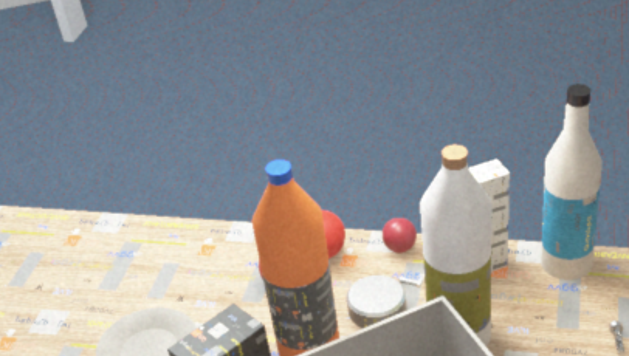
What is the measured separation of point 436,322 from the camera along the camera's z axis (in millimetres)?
1241

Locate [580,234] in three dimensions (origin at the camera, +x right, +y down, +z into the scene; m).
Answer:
(0.373, 0.079, 1.341)

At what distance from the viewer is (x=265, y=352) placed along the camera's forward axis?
1.326 metres

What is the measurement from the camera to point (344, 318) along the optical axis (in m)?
1.385

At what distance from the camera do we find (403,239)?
1449 millimetres

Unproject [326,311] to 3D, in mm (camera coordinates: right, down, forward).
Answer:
(15, 176, 1268)

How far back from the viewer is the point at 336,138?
9.671ft

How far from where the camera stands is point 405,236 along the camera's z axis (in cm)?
144.9

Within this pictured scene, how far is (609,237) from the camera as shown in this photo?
8.042 feet

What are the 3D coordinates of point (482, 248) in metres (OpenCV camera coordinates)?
(0.209, 0.088, 1.194)

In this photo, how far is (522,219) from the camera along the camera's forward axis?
2.549 m

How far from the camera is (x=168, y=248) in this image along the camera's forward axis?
5.106ft
